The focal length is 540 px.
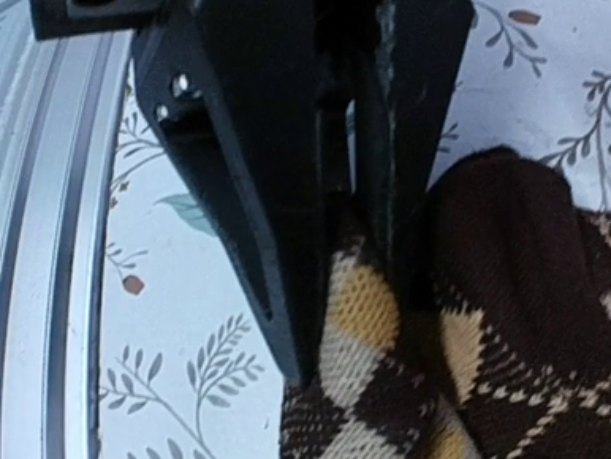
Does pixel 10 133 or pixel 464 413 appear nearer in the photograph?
pixel 464 413

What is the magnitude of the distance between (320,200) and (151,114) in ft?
0.171

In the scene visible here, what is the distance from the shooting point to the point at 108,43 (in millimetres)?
227

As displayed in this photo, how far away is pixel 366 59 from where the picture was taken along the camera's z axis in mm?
93

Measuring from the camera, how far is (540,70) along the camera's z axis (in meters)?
0.153

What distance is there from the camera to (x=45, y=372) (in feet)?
0.511

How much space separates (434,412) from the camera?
98 mm

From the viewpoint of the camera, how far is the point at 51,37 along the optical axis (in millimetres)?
104

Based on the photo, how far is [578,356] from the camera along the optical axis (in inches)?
3.85

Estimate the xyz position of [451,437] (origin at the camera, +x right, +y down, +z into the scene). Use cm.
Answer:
(2.8, 4.1, 9.8)

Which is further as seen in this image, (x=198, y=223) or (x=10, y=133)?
(x=10, y=133)

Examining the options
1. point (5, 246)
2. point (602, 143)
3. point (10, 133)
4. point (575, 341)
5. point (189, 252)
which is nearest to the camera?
point (575, 341)

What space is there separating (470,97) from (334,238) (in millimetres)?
84

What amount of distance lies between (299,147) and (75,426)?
4.52 inches

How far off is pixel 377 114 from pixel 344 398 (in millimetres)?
51

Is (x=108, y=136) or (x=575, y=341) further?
(x=108, y=136)

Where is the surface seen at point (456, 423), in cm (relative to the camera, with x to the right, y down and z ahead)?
(3.0, 4.0, 10.3)

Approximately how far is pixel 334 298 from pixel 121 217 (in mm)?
103

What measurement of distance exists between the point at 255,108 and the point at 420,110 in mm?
31

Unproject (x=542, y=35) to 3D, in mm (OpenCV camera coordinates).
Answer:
(77, -65, 159)

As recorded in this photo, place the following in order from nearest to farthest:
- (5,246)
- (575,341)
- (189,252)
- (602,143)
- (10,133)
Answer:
(575,341), (602,143), (189,252), (5,246), (10,133)

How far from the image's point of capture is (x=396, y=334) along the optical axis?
0.321 ft

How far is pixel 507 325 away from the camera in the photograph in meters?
0.100
